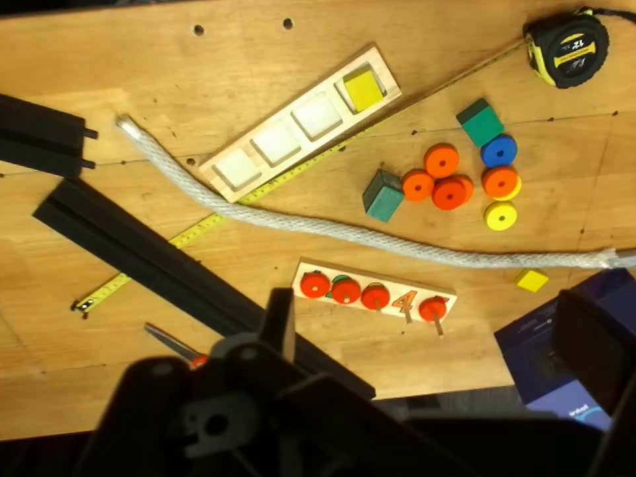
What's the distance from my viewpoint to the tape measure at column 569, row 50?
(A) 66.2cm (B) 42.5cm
B
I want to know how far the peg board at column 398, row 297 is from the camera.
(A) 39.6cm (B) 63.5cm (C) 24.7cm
B
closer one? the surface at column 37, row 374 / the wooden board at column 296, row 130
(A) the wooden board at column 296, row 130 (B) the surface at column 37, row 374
A
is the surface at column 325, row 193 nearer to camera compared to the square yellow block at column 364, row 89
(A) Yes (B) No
B
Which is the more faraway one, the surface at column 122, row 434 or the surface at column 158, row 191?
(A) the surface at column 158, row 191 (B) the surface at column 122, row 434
A
